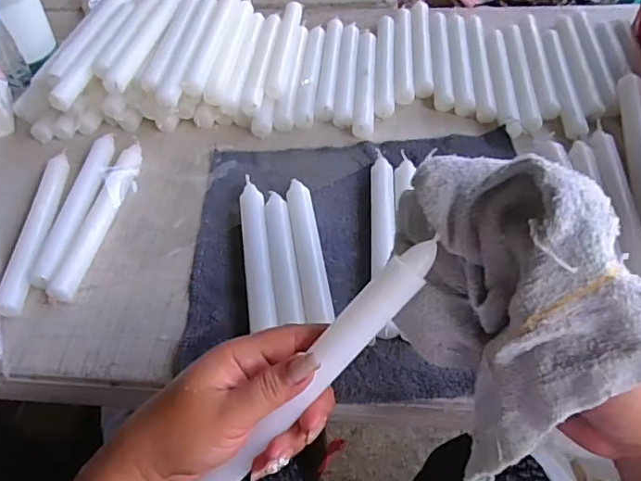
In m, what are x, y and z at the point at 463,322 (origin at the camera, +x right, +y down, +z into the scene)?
(0.080, 0.046, 0.293)

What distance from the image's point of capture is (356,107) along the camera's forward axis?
1.946 ft

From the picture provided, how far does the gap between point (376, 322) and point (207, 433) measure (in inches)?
4.12

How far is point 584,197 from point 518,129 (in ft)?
1.170

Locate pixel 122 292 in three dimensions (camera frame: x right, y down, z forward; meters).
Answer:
(-0.174, 0.046, 0.454)

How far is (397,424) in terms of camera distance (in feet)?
3.597

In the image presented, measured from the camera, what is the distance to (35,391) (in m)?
0.422

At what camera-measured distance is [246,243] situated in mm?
462

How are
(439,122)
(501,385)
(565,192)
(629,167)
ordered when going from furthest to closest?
1. (439,122)
2. (629,167)
3. (501,385)
4. (565,192)

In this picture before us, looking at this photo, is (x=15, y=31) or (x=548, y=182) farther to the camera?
(x=15, y=31)

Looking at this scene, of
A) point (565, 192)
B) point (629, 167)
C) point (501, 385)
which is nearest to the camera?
point (565, 192)

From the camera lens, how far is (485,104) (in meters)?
0.588

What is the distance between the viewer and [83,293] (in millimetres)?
450

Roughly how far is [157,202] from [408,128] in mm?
284

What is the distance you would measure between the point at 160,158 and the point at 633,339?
0.487 meters

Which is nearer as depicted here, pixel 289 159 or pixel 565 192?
pixel 565 192

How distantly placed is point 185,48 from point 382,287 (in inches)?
17.22

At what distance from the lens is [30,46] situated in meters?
0.645

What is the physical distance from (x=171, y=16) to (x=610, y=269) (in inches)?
22.84

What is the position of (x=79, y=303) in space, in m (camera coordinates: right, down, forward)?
(-0.208, 0.055, 0.445)

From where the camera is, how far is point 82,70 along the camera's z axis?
1.828ft

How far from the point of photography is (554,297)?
0.234 metres

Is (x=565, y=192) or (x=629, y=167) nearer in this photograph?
(x=565, y=192)
